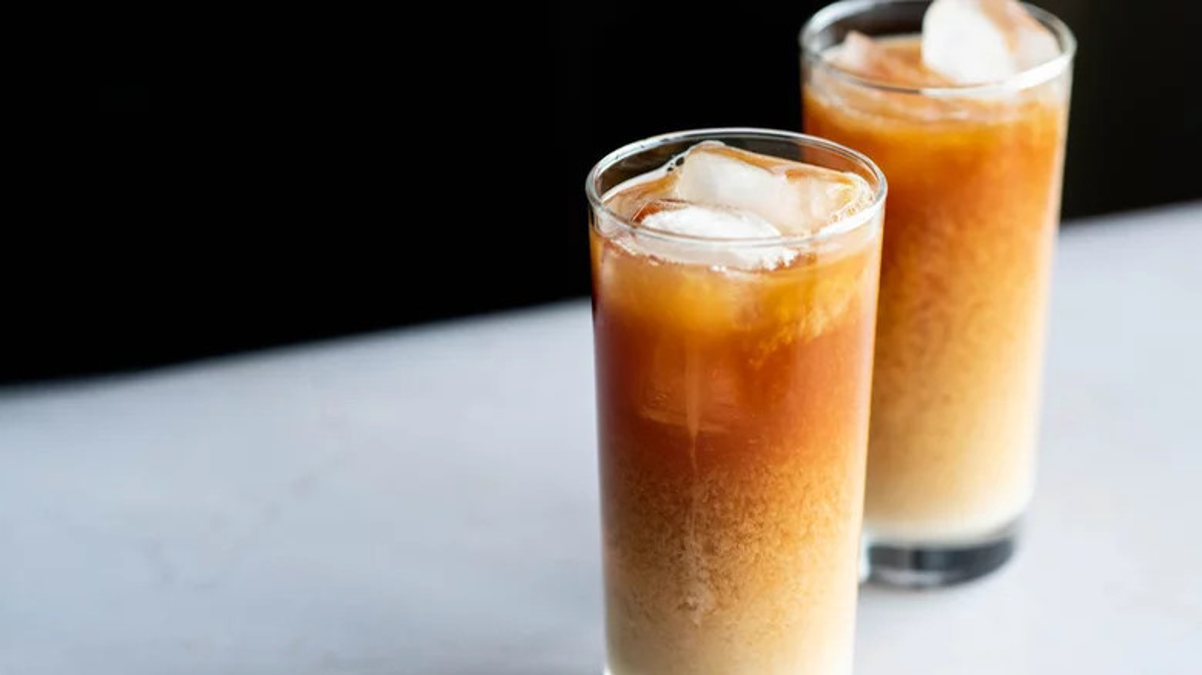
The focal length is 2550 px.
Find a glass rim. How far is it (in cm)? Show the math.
Position in the image: (738, 133)
Edges: (584, 182), (886, 191)
Size in pixels = sqrt((886 - 584)^2 + (191 - 182)^2) = 302 px
Physical size ≈ 6.6 cm
Depth = focal length * physical size / size in pixels = 2550 * 6.6 / 302 = 55.7 cm
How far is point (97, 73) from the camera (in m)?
0.831
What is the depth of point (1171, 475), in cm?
70.9
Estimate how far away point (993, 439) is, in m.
0.653
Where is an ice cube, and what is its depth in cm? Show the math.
Position in the image: (769, 187)
Edges: (678, 171), (865, 204)
Size in pixels = sqrt((865 - 678)^2 + (204 - 171)^2) = 190 px
Physical size ≈ 4.2 cm
Depth = focal length * physical size / size in pixels = 2550 * 4.2 / 190 = 56.4 cm
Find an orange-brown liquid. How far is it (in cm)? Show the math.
Position in the image: (953, 295)
Edges: (916, 40), (957, 540)
Size in pixels = sqrt((957 - 916)^2 + (540 - 40)^2) = 502 px
Physical size ≈ 12.4 cm
Depth = focal length * physical size / size in pixels = 2550 * 12.4 / 502 = 63.0 cm
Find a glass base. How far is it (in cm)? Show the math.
Position in the image: (939, 561)
Edges: (869, 570), (1013, 550)
Size in pixels = sqrt((1013 - 869)^2 + (570 - 550)^2) = 145 px
Physical size ≈ 3.8 cm
Depth = focal length * physical size / size in pixels = 2550 * 3.8 / 145 = 66.8 cm
